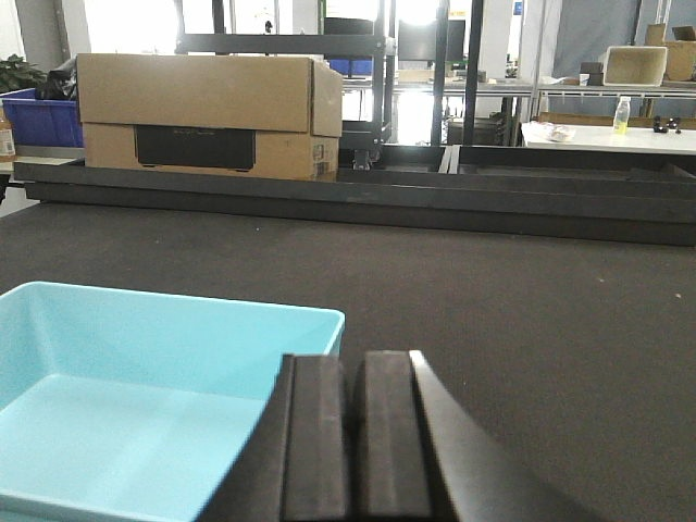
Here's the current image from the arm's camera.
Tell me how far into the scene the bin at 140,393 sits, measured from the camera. 51.7 cm
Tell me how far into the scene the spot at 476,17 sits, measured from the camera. 178.0 cm
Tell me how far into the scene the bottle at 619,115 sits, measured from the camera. 228.1 cm
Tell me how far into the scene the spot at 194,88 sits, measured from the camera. 101.7 cm
